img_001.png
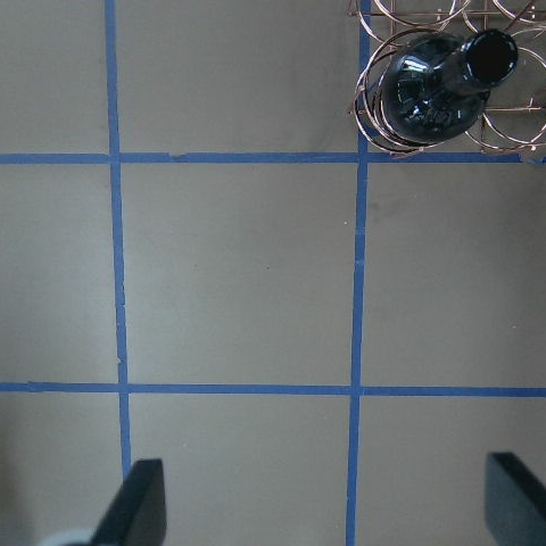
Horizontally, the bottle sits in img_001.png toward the right.
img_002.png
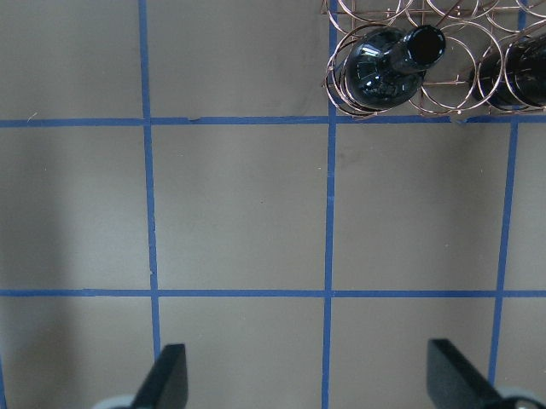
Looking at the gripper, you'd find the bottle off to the right in this shot.
